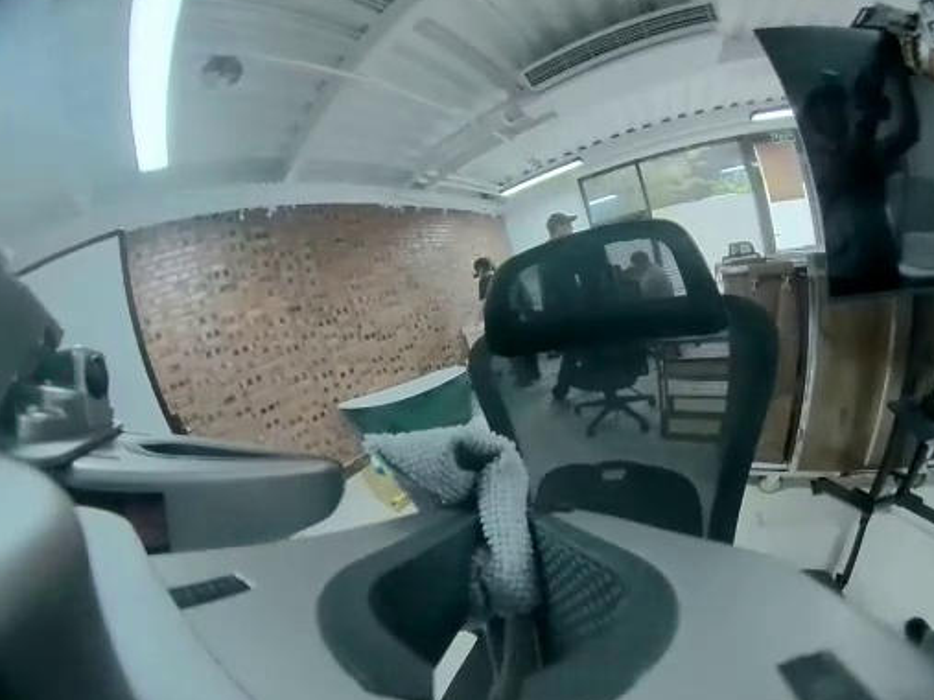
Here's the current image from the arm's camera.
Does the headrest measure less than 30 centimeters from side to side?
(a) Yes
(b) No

a

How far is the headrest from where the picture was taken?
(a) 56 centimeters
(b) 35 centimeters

b

